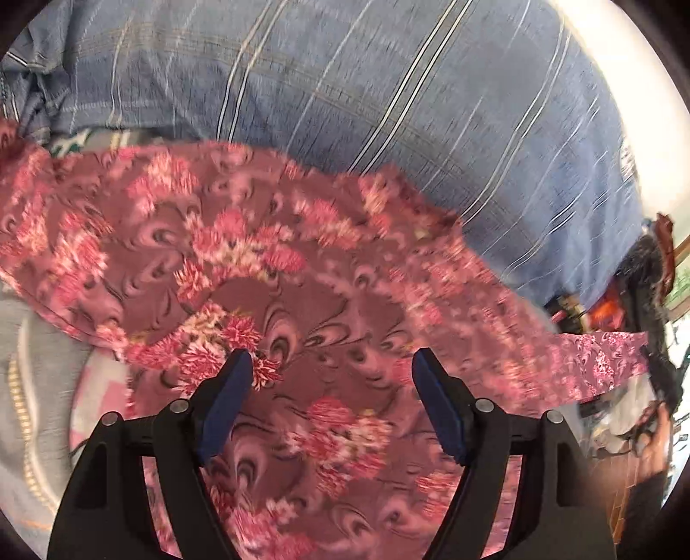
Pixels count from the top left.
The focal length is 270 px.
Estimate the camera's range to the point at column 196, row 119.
The point at column 196, row 119 sits about 18.6cm away.
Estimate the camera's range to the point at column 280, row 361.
The point at column 280, row 361 sits about 12.2cm away.
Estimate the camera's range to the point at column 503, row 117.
The point at column 503, row 117 sits about 20.9cm away.
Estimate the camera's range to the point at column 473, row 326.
The point at column 473, row 326 sits about 20.6cm away.
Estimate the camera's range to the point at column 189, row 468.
The point at column 189, row 468 sits about 4.5cm away.
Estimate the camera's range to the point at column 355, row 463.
The point at column 355, row 463 sits about 10.6cm away.
